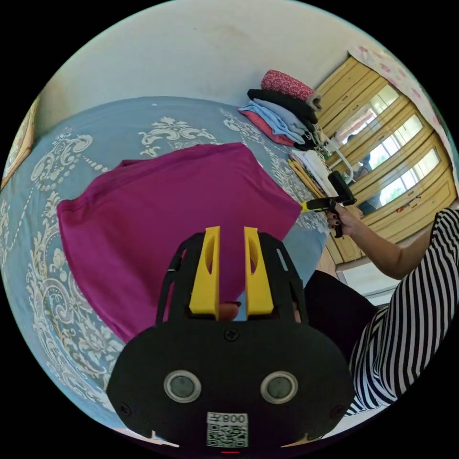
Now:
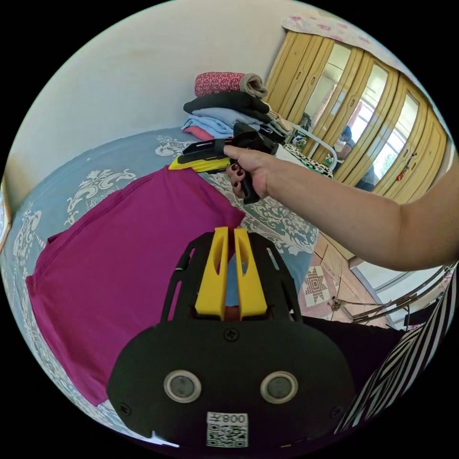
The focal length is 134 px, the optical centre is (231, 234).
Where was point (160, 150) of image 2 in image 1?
[228, 123]
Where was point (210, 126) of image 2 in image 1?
[270, 119]
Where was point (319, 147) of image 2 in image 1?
[341, 163]
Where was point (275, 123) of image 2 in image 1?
[315, 133]
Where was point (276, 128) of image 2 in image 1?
[314, 137]
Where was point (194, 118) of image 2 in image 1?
[256, 106]
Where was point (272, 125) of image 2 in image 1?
[312, 133]
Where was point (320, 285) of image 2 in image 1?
hidden
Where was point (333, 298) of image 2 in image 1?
hidden
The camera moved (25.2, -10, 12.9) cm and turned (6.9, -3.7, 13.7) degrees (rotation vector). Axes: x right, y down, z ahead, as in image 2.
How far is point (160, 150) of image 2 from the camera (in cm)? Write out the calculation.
Match in image 1: (228, 123)
Lens distortion: too large to triangulate
Estimated depth ≈ 55.9 cm
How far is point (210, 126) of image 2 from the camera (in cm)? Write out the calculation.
Match in image 1: (270, 119)
Lens distortion: too large to triangulate
Estimated depth ≈ 62.5 cm
